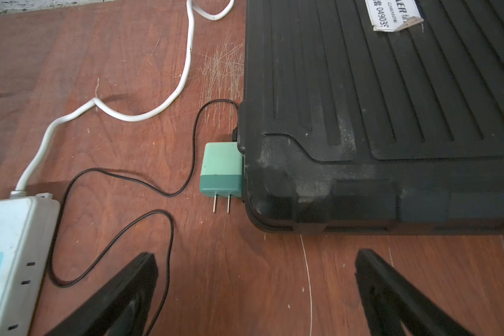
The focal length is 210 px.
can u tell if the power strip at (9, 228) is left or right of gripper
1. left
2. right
1.
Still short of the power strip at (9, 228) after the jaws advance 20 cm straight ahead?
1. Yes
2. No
2.
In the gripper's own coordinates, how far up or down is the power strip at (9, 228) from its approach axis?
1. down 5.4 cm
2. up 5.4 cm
1.
